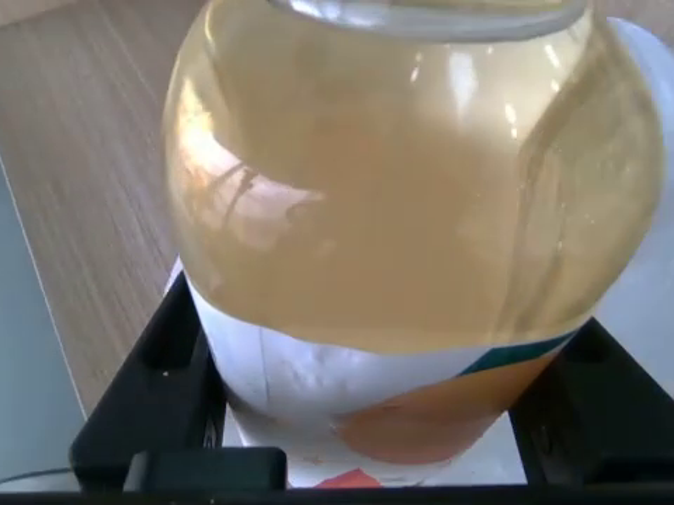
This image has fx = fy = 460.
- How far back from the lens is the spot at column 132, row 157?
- 36.9 cm
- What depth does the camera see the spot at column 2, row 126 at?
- 38.6 cm
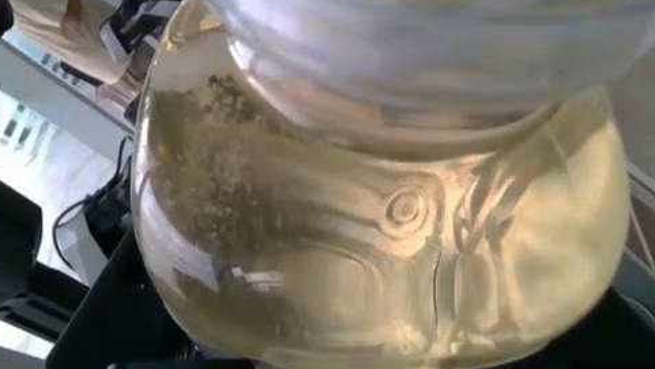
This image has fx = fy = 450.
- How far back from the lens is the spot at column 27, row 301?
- 28.1 cm
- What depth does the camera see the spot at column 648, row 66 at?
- 59.8 cm
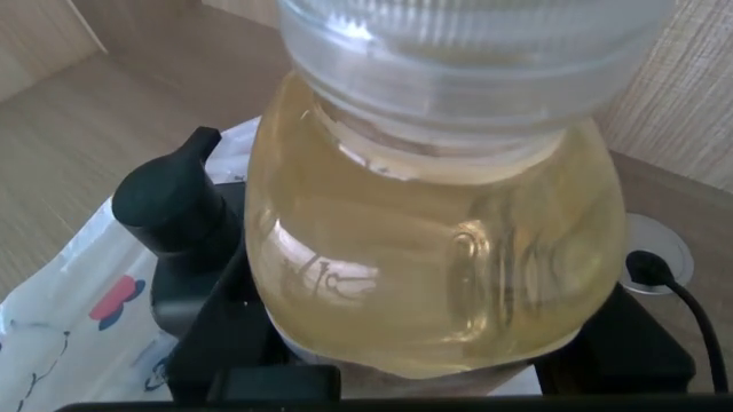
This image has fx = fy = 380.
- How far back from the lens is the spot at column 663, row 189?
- 26.8 cm
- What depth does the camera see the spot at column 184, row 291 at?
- 14.6 cm
